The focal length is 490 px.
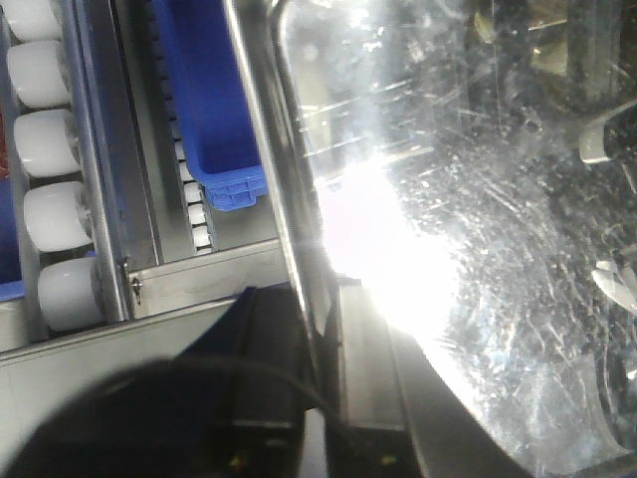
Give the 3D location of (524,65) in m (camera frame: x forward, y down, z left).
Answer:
(0.146, -0.045, -0.064)

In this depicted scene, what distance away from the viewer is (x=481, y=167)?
5.78 inches

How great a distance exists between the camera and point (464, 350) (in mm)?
152

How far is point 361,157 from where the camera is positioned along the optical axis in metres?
0.135

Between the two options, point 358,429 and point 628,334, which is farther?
point 628,334

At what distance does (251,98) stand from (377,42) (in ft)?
0.137

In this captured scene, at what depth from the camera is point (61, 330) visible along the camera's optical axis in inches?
8.96

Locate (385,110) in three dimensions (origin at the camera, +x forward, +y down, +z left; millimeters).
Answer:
(137, -30, -22)

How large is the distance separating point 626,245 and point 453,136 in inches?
2.92

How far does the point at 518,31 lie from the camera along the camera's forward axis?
14.6cm

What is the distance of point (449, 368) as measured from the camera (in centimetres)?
15.1

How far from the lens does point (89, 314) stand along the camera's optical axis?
0.753 ft

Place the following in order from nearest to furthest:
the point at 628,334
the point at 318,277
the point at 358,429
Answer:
the point at 358,429 < the point at 318,277 < the point at 628,334

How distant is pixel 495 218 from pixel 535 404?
6.3cm

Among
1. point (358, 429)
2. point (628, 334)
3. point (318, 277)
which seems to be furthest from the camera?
point (628, 334)

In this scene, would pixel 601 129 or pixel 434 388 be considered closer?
pixel 434 388

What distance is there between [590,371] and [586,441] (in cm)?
2.4

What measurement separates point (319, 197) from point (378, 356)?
1.90 inches

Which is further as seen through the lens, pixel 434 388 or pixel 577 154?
pixel 577 154

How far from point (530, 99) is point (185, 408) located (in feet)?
0.431

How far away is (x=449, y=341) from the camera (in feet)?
0.496

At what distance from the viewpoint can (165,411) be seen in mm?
66

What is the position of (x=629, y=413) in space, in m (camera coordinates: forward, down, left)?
(0.165, 0.066, -0.108)
